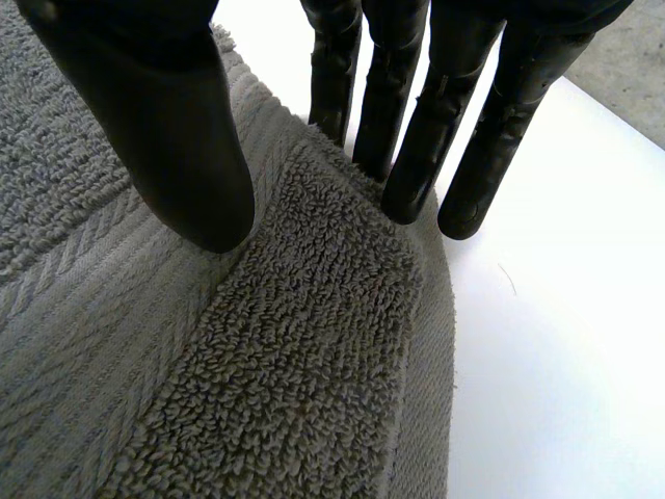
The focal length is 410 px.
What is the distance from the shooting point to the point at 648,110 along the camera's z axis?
464 mm

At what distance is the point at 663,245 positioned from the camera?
33.1 cm

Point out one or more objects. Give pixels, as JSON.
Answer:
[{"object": "towel", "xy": [290, 353]}]

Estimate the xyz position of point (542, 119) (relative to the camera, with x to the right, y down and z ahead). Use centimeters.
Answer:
(20.7, -12.3, 39.2)

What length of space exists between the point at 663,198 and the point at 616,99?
0.164 meters

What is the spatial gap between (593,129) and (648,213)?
0.368ft

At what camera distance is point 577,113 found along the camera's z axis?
1.414 feet

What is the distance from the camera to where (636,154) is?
41.8cm

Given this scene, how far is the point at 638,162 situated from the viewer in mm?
408

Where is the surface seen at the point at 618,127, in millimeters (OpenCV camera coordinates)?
(320, -131, 448)

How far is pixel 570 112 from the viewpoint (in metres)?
0.426

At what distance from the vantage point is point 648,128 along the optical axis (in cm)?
46.8

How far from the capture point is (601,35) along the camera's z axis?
47.3 centimetres
